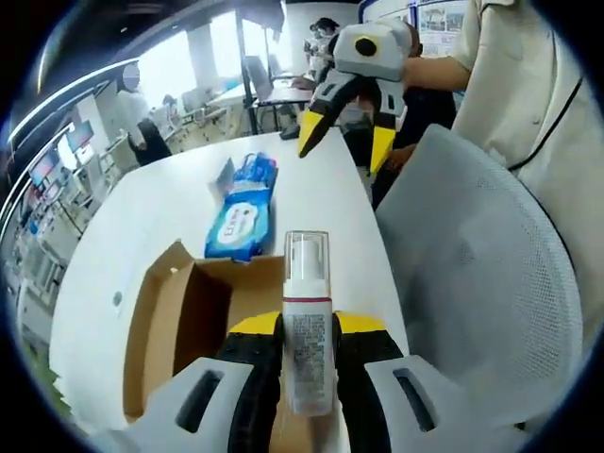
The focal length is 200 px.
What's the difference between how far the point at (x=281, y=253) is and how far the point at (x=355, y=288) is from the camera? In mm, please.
56 millimeters.
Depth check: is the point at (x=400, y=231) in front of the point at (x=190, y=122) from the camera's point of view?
Yes.
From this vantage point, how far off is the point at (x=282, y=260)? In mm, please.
244 millimeters.
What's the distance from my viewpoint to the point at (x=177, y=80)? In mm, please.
2999 millimeters.
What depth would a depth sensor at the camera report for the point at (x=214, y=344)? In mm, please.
232 millimeters.
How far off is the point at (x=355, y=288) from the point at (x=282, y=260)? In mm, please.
131 millimeters.
